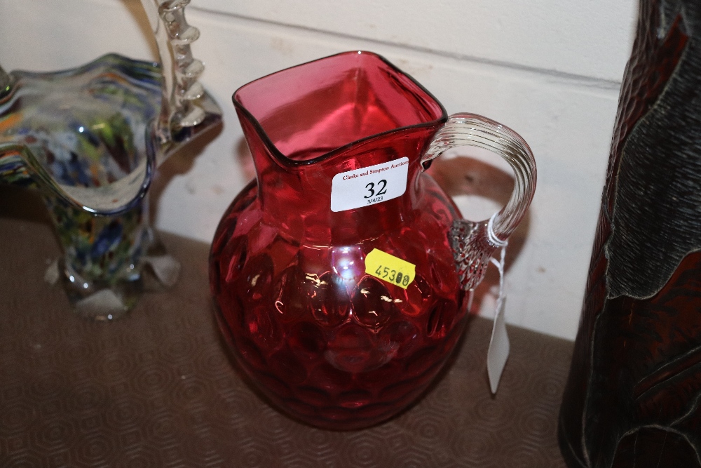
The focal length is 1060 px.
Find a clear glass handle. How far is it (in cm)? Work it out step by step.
Position in the image: (507, 217)
Edge pixels: (473, 288), (486, 118)
Size in pixels = √((486 − 473)² + (288 − 118)²) = 170 px
Actual size ≈ 7.6 cm
Depth = focal length × actual size / size in pixels = 1060 × 7.6 / 170 = 47.4 cm
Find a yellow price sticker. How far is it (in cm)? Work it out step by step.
Position in the image: (390, 268)
Edge pixels: (365, 258), (413, 278)
Size in pixels = √((413 − 365)² + (278 − 258)²) = 52 px
Actual size ≈ 2.3 cm
Depth = focal length × actual size / size in pixels = 1060 × 2.3 / 52 = 46.9 cm
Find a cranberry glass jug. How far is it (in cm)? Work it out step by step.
Position in the image: (352, 239)
Edge pixels: (327, 427), (378, 57)
Size in pixels = √((378 − 327)² + (427 − 57)²) = 373 px
Actual size ≈ 16.8 cm
Depth = focal length × actual size / size in pixels = 1060 × 16.8 / 373 = 47.7 cm
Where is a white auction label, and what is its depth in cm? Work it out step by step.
Position in the image: (369, 185)
Edge pixels: (331, 198), (408, 171)
Size in pixels = √((408 − 331)² + (198 − 171)²) = 82 px
Actual size ≈ 3.5 cm
Depth = focal length × actual size / size in pixels = 1060 × 3.5 / 82 = 45.2 cm
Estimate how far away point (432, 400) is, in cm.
55.1
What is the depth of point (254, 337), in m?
0.479
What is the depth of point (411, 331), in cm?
47.1
